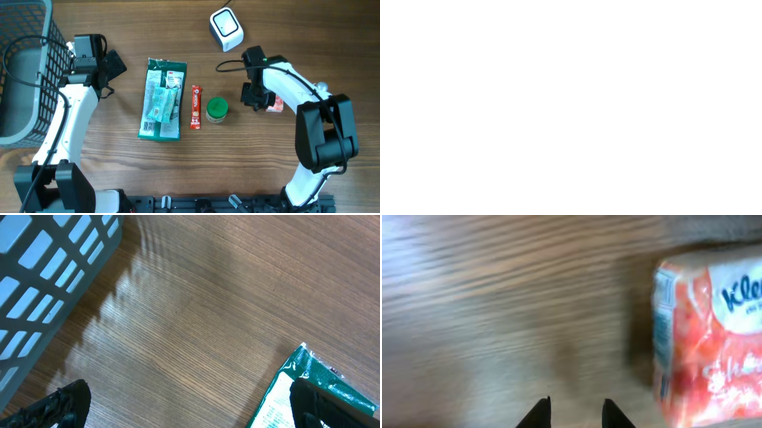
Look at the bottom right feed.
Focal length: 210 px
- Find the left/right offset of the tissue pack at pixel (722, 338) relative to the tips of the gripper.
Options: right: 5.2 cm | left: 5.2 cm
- right: 5.2 cm
